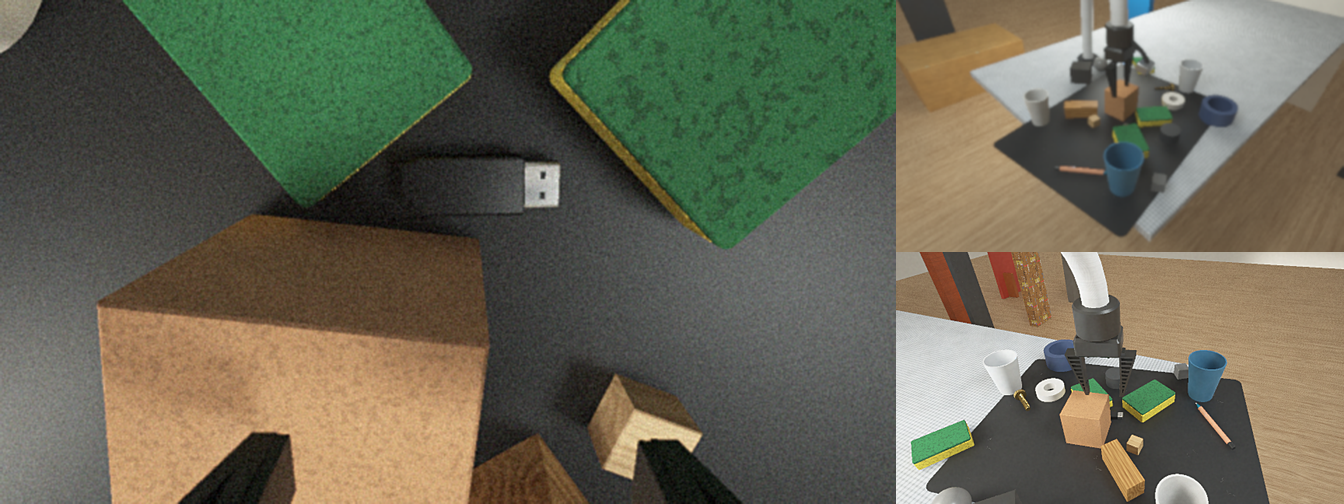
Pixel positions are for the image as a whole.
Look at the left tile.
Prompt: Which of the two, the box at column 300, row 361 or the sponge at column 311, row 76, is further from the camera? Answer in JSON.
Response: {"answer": "sponge"}

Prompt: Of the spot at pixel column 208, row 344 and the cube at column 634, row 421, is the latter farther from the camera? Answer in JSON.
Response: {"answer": true}

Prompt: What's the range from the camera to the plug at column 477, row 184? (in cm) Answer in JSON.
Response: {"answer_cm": 17.6}

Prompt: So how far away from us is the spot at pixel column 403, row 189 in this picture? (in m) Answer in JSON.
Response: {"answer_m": 0.178}

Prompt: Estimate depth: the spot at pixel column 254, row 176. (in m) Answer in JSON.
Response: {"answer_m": 0.188}

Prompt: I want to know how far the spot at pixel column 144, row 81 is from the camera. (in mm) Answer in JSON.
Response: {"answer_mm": 180}

